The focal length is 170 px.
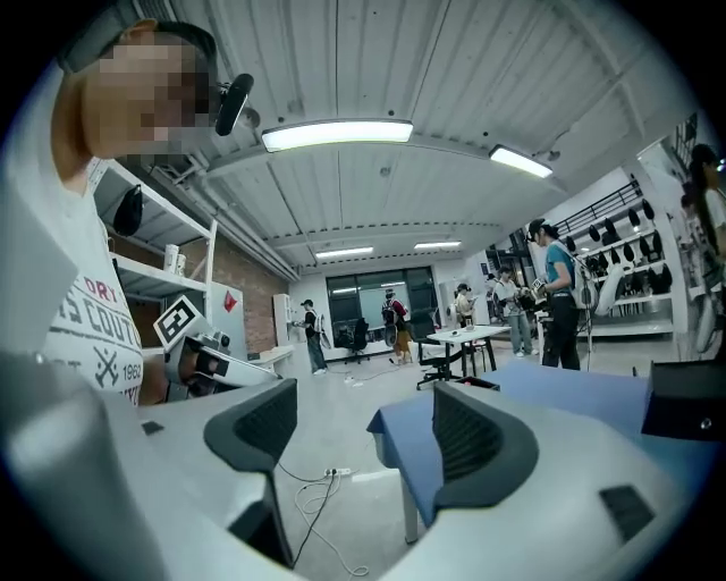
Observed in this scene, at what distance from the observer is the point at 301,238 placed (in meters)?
2.966

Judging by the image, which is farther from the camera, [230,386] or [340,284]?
[340,284]

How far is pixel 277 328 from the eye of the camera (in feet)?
10.624

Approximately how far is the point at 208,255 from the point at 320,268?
10.989ft

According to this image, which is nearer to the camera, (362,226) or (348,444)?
(348,444)

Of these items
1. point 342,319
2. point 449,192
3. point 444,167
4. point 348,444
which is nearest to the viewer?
point 348,444

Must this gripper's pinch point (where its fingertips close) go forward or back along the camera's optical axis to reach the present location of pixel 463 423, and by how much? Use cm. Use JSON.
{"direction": "back", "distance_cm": 5.2}

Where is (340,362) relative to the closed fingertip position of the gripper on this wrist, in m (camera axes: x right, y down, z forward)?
(-0.583, 1.707, 3.998)

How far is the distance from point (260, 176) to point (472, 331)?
9.694 feet

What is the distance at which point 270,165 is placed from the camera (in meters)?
1.470

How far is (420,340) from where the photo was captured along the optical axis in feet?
7.009

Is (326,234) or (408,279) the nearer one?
(326,234)

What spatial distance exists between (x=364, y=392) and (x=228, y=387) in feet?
8.246

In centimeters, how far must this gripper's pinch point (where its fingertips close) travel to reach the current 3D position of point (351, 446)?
161.7

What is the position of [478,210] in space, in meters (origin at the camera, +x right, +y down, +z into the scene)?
(2.277, -1.650, 2.847)

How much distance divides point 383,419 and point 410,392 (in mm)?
2023

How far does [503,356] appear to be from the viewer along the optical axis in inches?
94.05

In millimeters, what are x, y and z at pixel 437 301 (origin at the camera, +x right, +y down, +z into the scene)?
(1911, 220, 4253)

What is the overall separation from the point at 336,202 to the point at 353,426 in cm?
284.6

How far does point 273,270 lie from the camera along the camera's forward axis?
346.3cm

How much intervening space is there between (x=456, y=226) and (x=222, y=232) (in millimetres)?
4241

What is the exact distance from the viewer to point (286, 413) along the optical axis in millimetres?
71

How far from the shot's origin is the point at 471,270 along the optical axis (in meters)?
4.389

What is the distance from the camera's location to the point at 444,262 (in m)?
4.389

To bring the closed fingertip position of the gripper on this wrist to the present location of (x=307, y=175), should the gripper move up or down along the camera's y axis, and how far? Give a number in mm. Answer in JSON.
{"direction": "up", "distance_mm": 1463}

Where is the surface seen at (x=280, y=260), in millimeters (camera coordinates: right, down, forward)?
(-1648, -641, 3138)

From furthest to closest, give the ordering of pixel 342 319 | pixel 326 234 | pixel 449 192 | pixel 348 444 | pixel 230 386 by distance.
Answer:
pixel 342 319, pixel 326 234, pixel 449 192, pixel 348 444, pixel 230 386
